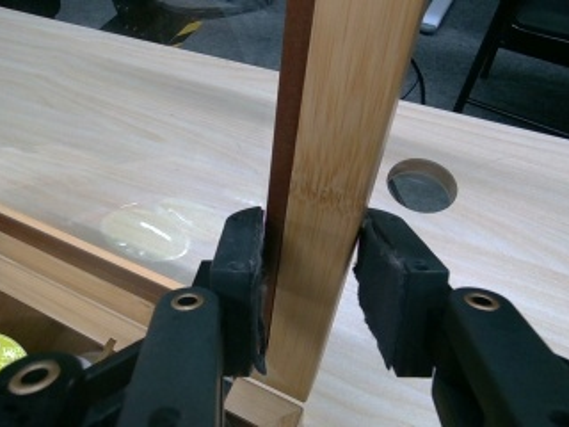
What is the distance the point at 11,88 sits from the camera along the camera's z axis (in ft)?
1.196

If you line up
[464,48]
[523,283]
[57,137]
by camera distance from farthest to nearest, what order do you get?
1. [464,48]
2. [57,137]
3. [523,283]

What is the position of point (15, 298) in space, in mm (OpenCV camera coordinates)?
(-117, 37, 165)

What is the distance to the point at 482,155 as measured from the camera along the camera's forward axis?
297 mm

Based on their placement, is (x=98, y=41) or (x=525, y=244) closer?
(x=525, y=244)

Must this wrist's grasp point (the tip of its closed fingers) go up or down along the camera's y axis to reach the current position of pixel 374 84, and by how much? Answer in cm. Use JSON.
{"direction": "up", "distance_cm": 2.7}

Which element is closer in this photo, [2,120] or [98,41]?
[2,120]

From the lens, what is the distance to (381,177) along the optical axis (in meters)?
0.290

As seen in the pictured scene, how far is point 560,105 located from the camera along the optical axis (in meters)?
1.201

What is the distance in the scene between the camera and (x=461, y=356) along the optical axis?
2.44 inches

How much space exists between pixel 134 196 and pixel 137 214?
0.058 ft

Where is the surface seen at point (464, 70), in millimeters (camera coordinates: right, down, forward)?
(613, -487, 1316)

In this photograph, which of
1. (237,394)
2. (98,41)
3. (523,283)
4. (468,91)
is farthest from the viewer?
(468,91)

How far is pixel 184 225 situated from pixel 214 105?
0.405 feet

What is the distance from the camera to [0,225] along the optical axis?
17.1cm

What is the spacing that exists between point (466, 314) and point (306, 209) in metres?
0.036

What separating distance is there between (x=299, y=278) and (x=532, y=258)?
8.59 inches

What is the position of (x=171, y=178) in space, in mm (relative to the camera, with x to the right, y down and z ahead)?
(-87, -27, 295)

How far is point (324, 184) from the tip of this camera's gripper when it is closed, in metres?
0.039

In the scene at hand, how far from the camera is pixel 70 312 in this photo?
161 millimetres

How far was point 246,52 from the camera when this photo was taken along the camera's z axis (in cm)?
140.1

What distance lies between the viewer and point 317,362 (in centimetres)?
11.3

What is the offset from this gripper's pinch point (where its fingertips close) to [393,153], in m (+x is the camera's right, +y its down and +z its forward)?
(0.078, -0.053, 0.189)

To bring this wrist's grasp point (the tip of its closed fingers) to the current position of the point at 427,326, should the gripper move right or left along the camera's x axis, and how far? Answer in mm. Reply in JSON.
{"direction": "right", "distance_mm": 21}

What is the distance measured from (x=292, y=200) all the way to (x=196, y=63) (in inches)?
13.30

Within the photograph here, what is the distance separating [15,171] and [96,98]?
0.315ft

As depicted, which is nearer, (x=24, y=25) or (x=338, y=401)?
(x=338, y=401)
